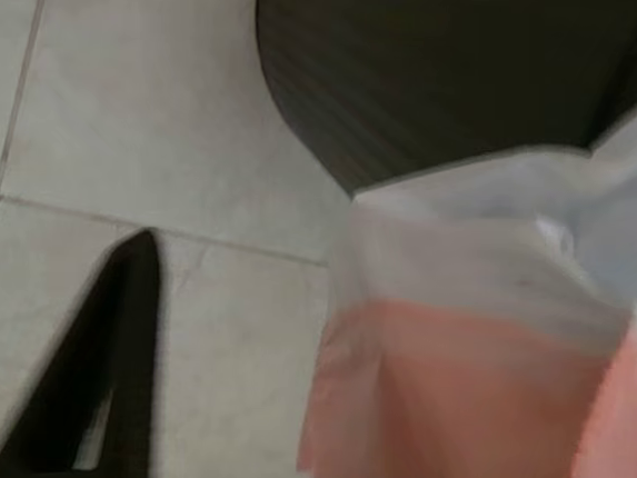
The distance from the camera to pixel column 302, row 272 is 446 mm.
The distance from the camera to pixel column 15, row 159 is 358 mm.
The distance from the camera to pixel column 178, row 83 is 377 mm.
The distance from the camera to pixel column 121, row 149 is 378 mm.
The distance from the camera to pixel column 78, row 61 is 353 mm.
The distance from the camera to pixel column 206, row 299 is 429 mm.
